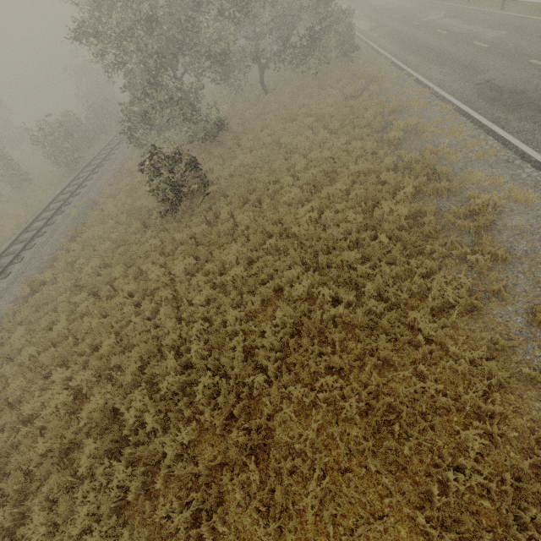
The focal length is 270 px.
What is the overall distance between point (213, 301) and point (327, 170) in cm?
754

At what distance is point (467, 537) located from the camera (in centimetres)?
399

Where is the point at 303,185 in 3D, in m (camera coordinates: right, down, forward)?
(1.35, -3.53, 11.25)

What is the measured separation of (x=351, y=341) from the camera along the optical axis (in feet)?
20.6

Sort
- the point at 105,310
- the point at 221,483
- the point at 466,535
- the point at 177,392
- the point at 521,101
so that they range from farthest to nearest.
the point at 521,101 > the point at 105,310 > the point at 177,392 > the point at 221,483 > the point at 466,535

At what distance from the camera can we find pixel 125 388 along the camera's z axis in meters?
7.14

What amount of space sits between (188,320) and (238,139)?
1245cm

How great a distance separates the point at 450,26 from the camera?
61.0ft

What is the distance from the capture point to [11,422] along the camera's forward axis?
756 centimetres

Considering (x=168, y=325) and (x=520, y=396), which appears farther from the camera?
(x=168, y=325)

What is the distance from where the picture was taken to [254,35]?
56.7 feet

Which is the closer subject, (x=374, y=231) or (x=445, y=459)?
(x=445, y=459)

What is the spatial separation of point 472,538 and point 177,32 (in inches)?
801

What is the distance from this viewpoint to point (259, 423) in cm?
577

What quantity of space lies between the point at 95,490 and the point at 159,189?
33.1 feet

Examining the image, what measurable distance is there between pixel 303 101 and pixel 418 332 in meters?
16.6

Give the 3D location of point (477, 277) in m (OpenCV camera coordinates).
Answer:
(4.91, 0.17, 6.43)

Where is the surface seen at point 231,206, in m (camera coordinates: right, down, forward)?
(-1.68, -2.73, 11.55)

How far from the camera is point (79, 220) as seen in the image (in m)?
15.6

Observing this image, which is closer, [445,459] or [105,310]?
[445,459]

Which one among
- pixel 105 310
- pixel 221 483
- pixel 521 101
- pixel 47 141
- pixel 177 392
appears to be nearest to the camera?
pixel 221 483

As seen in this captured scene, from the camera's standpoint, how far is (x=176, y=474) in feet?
18.2
